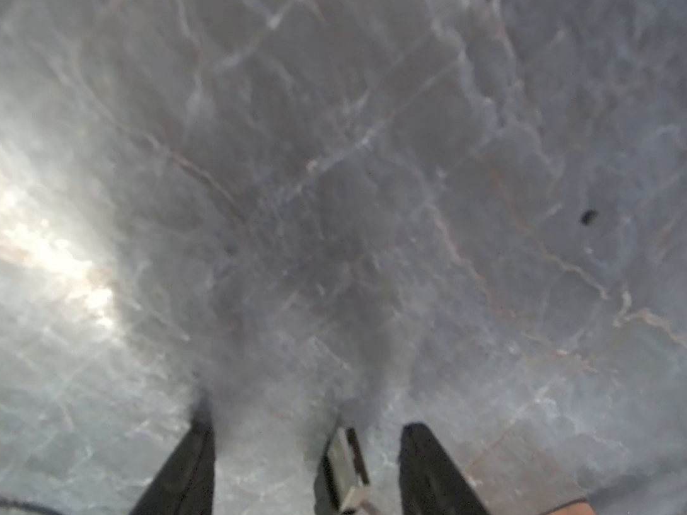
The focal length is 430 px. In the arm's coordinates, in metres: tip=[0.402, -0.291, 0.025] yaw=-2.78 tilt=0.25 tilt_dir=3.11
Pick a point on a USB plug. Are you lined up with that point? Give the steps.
USB plug: pixel (342, 467)
Spot straight below the gripper: (292, 422)
Offset right in the picture ~ 0.010 m
Offset up in the picture ~ -0.006 m
Picture right, in the arm's axes = (cos(yaw), sin(yaw)) = (cos(-2.78), sin(-2.78)) = (-0.935, -0.354)
Picture up, in the arm's axes = (-sin(yaw), cos(yaw)) = (0.354, -0.935)
Move = offset right * picture right + offset up * picture up = 0.010 * (-0.935, -0.354) + (-0.006) * (0.354, -0.935) = (-0.011, 0.002) m
New position = tip + move = (0.402, -0.291) + (-0.011, 0.002) = (0.391, -0.289) m
Distance to move = sqrt((-0.011)**2 + 0.002**2) = 0.011 m
Lined up (within 0.02 m)? 0.011 < 0.02, so yes
